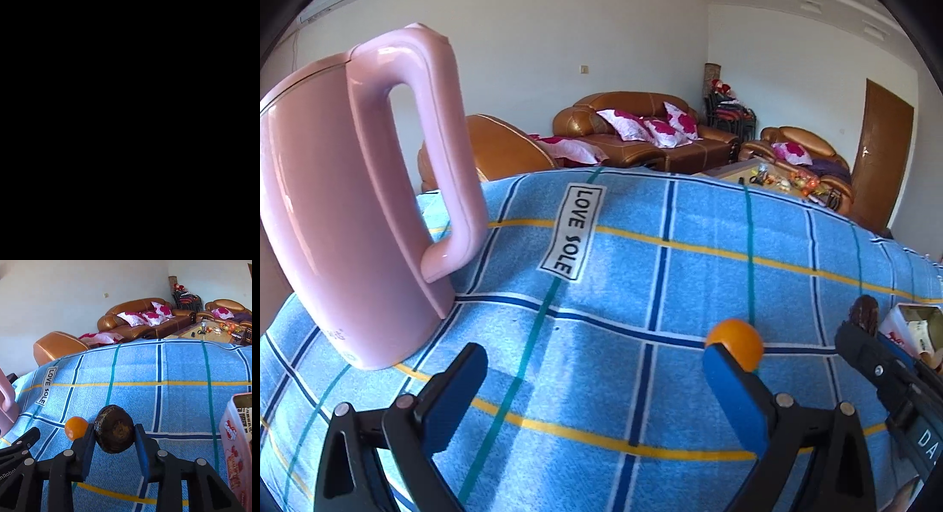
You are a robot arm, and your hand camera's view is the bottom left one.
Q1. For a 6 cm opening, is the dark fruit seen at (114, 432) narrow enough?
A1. yes

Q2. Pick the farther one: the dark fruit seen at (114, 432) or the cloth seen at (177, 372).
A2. The cloth lies farther out.

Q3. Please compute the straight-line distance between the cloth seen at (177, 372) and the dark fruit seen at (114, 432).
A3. I'd say 13.7 cm.

